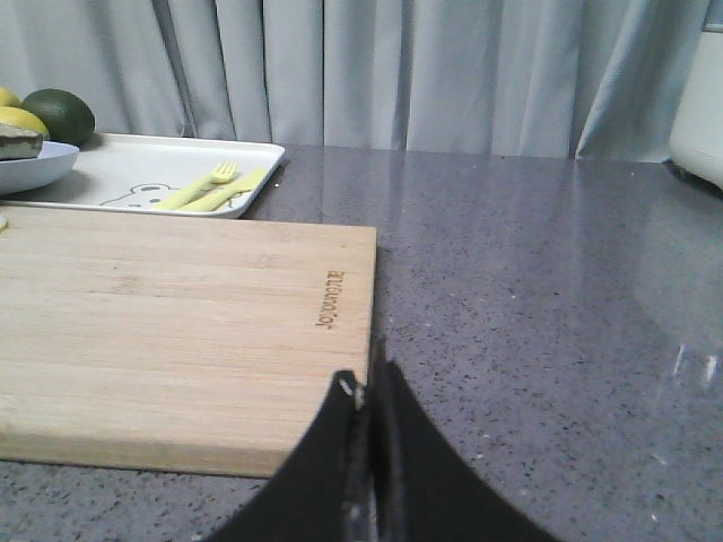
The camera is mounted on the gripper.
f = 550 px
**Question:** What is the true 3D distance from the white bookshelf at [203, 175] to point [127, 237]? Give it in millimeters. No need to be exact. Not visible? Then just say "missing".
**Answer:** missing

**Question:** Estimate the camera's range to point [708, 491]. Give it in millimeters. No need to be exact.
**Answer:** around 217 mm

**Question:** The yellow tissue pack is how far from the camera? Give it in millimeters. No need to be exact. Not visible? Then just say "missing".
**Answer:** missing

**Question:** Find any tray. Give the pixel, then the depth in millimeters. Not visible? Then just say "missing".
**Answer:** [137, 169], 575 mm

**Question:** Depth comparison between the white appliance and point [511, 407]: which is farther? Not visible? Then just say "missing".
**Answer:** the white appliance

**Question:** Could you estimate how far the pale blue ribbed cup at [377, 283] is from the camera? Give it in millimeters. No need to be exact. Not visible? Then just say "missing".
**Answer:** missing

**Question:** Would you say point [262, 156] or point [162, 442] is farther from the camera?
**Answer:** point [262, 156]

